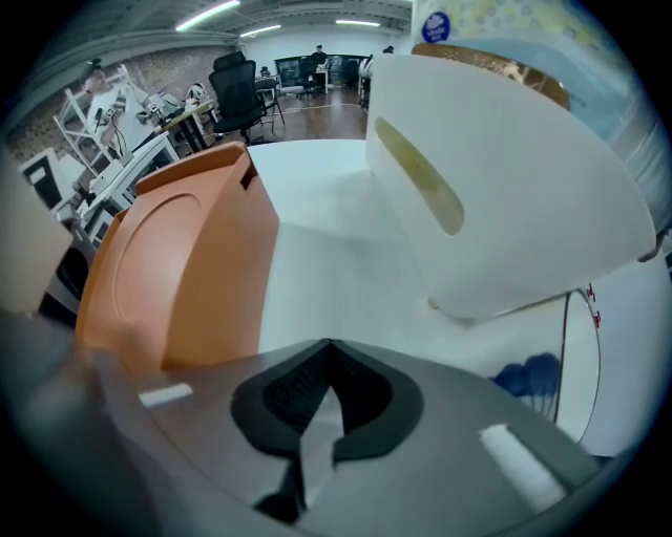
How far is the table located at (336,246) from where the picture was taken? Use cm. Roughly is fine. Just the number.
13

How far does the camera sit from the point at (323,406)? Use cm. Roughly is fine. Just the number.
10

What is the distance between the camera and the point at (438,334)? Use cm. Roughly is fine. Just the number.
10

How big is the depth gap between the point at (259,188) and the point at (473,188)? Use cm. Roughly is fine. Just the number.
6

Give the range difference of the point at (277,167) relative to the point at (335,188). Use cm. Roughly is fine. Just the number.
3

How far away does the point at (408,200) sit from the point where this was shot? Use cm. Roughly is fine. Just the number.
9

Find the real distance, not the image one, between the table located at (336,246) and the point at (438,334). Use cm. Roughly is fine. Just the number.
11

